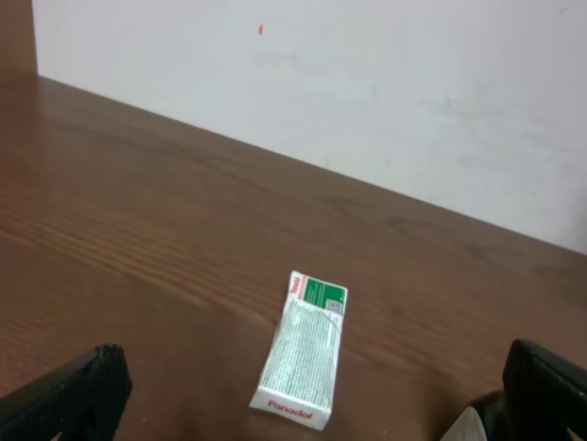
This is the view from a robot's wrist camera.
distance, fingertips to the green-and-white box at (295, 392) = 0.17 meters
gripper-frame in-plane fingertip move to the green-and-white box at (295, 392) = left by 0.01 meters, down by 0.14 meters
